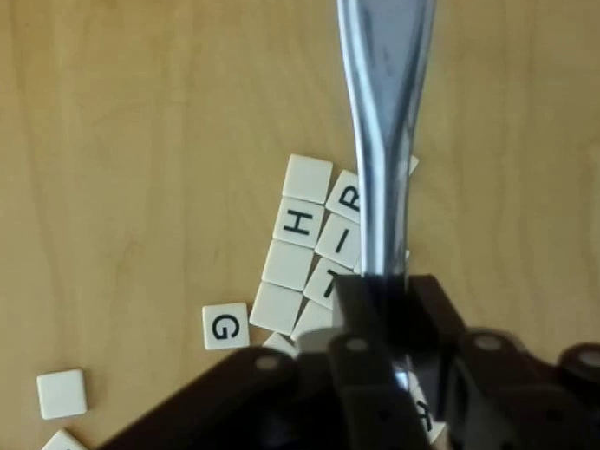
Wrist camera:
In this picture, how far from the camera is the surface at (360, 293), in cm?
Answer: 15.6cm.
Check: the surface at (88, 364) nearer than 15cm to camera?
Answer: Nope.
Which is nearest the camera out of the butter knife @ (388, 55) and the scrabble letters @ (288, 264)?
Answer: The butter knife.
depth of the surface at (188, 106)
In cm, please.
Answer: 27.9cm.
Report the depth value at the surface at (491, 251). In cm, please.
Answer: 27.7cm.
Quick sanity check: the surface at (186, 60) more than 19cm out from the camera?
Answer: Yep.
